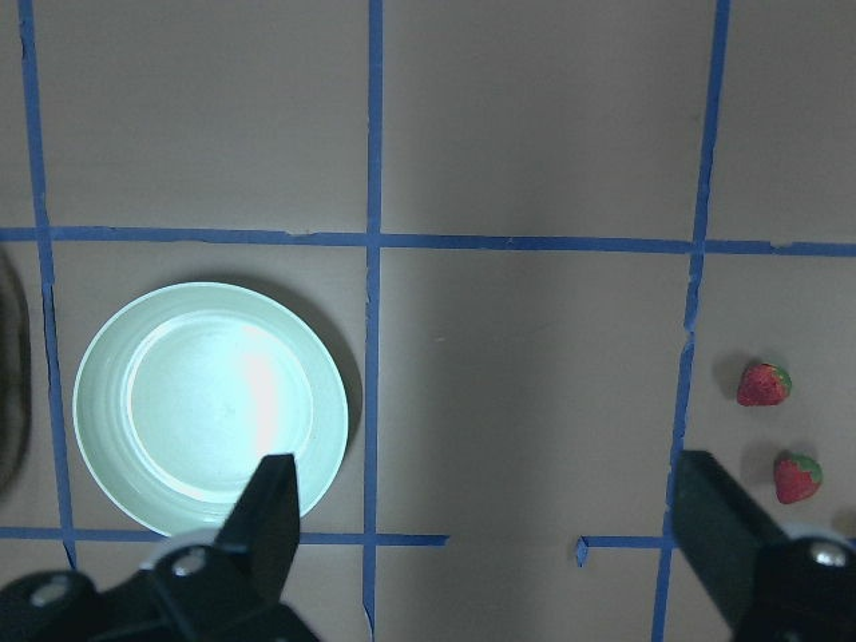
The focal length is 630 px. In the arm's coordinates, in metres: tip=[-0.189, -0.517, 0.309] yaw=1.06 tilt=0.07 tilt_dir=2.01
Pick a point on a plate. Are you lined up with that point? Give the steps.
Plate: at (210, 408)
Spot straight below the gripper: (448, 307)
Gap right in the image ≈ -0.178 m
Gap up in the image ≈ -0.072 m
Image right, in the arm's axes = (cos(yaw), sin(yaw)) = (cos(1.06), sin(1.06)) = (0.489, 0.872)
Image up, in the arm's axes = (-sin(yaw), cos(yaw)) = (-0.872, 0.489)
Move = gap right · image right + gap up · image up = -0.178 · (0.489, 0.872) + (-0.072) · (-0.872, 0.489) = (-0.024, -0.190) m
New position = tip + move = (-0.189, -0.517) + (-0.024, -0.190) = (-0.213, -0.707) m
Length of the move = √((-0.024)² + (-0.190)²) = 0.192 m
Lined up (within 0.02 m)? 0.192 ≥ 0.02, so no
